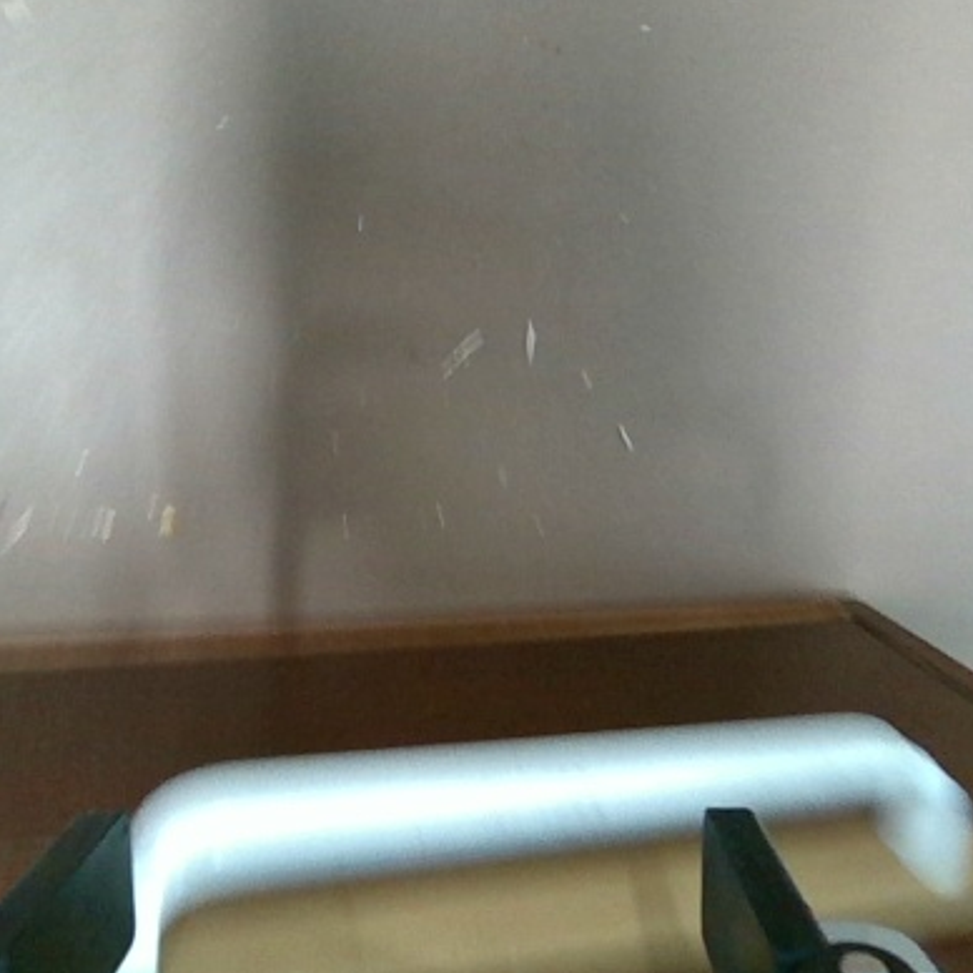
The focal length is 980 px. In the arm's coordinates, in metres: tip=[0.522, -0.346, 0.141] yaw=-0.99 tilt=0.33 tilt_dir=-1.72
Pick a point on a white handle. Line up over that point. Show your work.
White handle: pixel (527, 798)
Spot straight below the gripper: (326, 535)
Offset right in the image ≈ 0.030 m
Offset up in the image ≈ -0.023 m
Image right, in the arm's axes = (cos(yaw), sin(yaw)) = (cos(-0.99), sin(-0.99)) = (0.549, -0.836)
Image up, in the arm's axes = (-sin(yaw), cos(yaw)) = (0.836, 0.549)
Move = offset right · image right + offset up · image up = 0.030 · (0.549, -0.836) + (-0.023) · (0.836, 0.549) = (-0.003, -0.038) m
Target = tip + move = (0.522, -0.346) + (-0.003, -0.038) = (0.519, -0.384) m
Length of the move = √((-0.003)² + (-0.038)²) = 0.038 m
Already lined up (within 0.02 m)? 0.038 ≥ 0.02, so no
